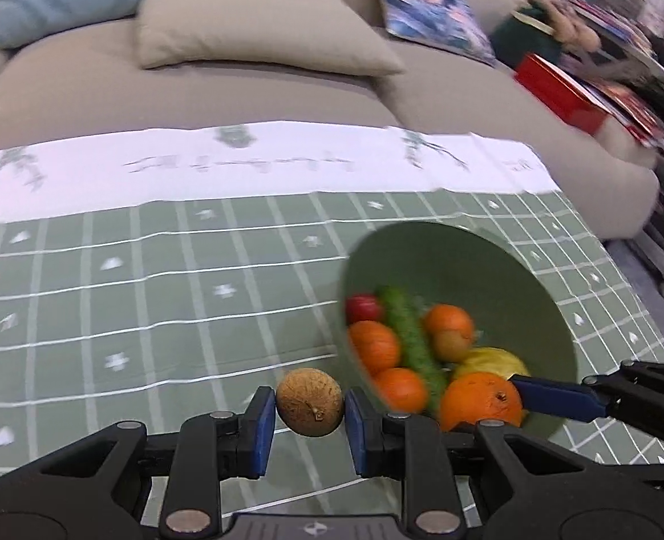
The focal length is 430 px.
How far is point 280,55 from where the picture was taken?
0.63 meters

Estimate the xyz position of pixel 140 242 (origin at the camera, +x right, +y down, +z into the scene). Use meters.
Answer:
(-0.174, -0.026, 0.359)

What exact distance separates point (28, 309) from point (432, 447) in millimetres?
335

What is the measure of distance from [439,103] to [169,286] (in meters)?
0.63

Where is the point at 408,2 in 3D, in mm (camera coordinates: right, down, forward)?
(202, -690, 928)

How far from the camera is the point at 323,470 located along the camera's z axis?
10.53 inches

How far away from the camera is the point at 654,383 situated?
0.521 ft

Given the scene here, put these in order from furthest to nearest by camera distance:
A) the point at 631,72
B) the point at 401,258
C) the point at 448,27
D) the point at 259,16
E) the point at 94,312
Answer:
the point at 631,72, the point at 448,27, the point at 259,16, the point at 401,258, the point at 94,312

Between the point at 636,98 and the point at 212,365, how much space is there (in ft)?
4.99

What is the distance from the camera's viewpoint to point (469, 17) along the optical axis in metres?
1.00

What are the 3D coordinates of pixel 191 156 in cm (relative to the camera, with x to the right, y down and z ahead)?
(-16.1, -13.3, 46.2)

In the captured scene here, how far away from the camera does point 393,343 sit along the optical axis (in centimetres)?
29.5

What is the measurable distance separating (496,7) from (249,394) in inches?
59.04

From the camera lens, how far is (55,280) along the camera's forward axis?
30.8 cm

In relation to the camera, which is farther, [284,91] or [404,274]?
[284,91]

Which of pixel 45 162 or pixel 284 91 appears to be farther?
pixel 284 91

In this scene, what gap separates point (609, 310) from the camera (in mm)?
470

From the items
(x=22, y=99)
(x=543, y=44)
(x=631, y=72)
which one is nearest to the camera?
(x=22, y=99)

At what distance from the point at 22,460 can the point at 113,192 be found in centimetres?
28.2

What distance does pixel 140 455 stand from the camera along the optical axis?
0.270ft

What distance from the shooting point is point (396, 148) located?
23.02 inches

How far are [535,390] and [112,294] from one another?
312 millimetres

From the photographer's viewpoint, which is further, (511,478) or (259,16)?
(259,16)
